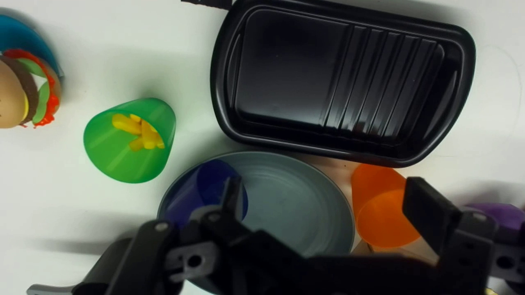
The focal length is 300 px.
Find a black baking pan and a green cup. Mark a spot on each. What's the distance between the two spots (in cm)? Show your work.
Black baking pan: at (341, 78), depth ≈ 32.2 cm
Green cup: at (132, 166), depth ≈ 31.6 cm
Difference in the image plane ≈ 24.1 cm
Depth difference = 32.2 - 31.6 = 0.6 cm
Straight-line distance = sqrt(difference in the image plane^2 + depth difference^2) = sqrt(24.1^2 + 0.6^2) = 24.1 cm
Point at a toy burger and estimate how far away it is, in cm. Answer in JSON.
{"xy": [30, 83], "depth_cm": 28.9}
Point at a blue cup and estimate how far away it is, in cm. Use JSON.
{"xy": [197, 194], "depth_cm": 30.8}
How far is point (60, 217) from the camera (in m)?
0.426
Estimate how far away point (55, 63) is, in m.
0.320
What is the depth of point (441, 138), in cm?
31.8
